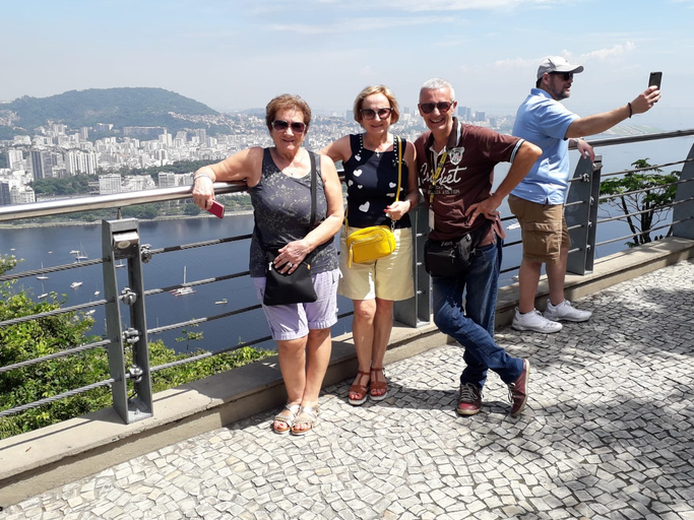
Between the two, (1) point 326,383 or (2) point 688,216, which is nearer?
(1) point 326,383

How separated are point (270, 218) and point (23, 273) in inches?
43.6

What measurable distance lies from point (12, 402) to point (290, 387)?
16206 mm

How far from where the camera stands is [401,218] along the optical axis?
3.60 m

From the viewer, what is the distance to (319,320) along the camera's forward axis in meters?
3.45

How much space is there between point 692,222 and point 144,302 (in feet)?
19.1

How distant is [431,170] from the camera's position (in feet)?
11.3

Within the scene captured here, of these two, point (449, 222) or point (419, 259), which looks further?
point (419, 259)

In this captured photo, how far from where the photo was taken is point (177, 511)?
108 inches

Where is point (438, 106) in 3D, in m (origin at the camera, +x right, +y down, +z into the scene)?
(0.45, -0.75, 3.23)

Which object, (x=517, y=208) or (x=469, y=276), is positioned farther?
(x=517, y=208)

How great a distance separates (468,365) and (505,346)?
3.25 ft

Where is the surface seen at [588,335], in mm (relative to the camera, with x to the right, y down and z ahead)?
(1712, 536, 4667)

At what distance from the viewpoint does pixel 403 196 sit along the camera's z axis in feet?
11.7

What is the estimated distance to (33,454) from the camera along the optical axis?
2885 millimetres

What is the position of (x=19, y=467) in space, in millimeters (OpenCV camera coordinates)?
(-1381, 877, 2807)

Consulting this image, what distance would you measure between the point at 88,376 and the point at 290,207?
18264mm

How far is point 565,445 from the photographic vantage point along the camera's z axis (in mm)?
3167

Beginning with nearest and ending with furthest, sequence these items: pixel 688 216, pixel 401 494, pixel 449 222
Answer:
1. pixel 401 494
2. pixel 449 222
3. pixel 688 216

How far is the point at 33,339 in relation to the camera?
2118 cm

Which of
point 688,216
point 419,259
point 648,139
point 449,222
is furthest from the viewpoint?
point 688,216

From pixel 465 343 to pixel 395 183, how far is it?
0.92 metres

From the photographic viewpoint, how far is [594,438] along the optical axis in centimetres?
323
